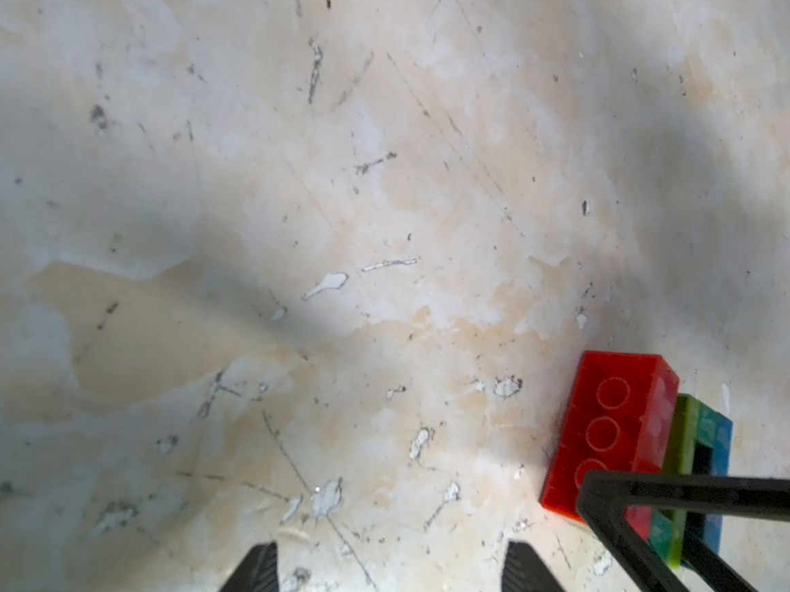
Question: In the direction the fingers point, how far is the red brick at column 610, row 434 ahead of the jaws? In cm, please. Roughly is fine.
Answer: 7 centimeters

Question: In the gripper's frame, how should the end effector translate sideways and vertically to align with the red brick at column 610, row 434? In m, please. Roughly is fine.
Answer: 0.08 meters right; 0.03 meters down

